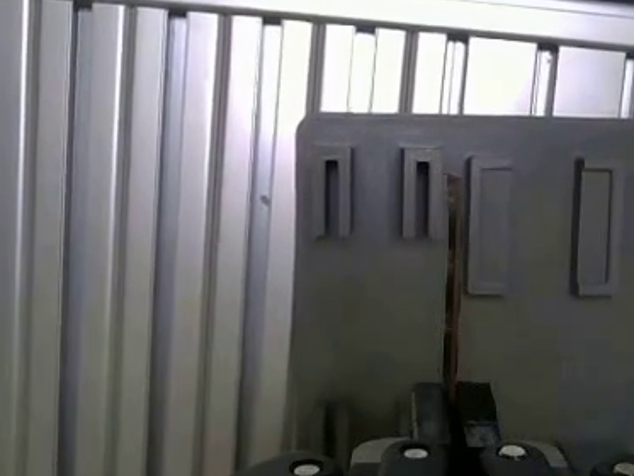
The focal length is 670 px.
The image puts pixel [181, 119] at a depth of 12 inches.
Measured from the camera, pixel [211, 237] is 12 inches away.
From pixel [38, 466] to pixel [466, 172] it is 9 inches.
